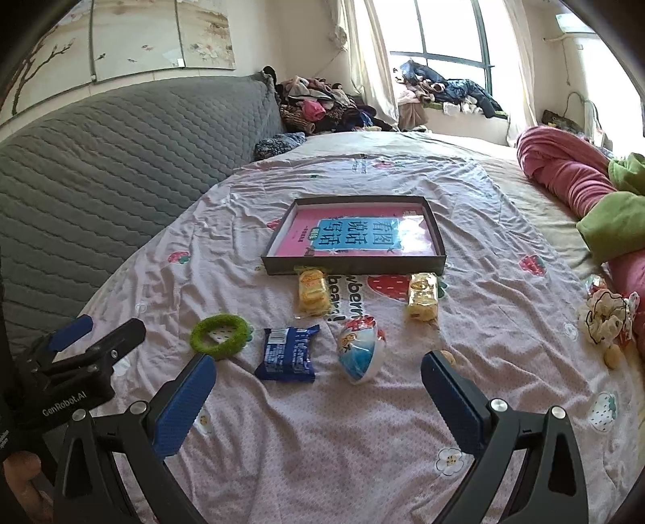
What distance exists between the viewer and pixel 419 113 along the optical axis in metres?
2.046

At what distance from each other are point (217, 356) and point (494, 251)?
483mm

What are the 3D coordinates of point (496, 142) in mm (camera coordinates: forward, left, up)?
(1999, -2052, 1631)

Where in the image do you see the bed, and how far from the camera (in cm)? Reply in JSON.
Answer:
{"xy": [363, 443], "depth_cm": 18.9}

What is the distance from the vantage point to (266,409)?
229mm

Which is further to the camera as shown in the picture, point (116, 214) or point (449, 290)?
point (116, 214)

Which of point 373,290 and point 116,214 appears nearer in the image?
point 373,290

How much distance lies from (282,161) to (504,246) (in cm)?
85.1

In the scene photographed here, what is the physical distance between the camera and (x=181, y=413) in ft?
0.239

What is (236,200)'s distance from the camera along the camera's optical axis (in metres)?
0.695

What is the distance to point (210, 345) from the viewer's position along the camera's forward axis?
0.303 meters

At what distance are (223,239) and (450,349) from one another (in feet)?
1.662

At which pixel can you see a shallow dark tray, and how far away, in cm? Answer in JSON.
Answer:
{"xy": [355, 264], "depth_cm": 38.2}

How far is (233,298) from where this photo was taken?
0.376m

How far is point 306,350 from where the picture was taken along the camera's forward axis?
271 mm

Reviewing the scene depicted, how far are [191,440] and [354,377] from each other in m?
0.194

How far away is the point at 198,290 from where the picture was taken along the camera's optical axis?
39.2cm

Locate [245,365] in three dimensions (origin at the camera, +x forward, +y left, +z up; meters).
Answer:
(0.280, 0.091, -0.102)

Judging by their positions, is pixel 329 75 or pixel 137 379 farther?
pixel 329 75
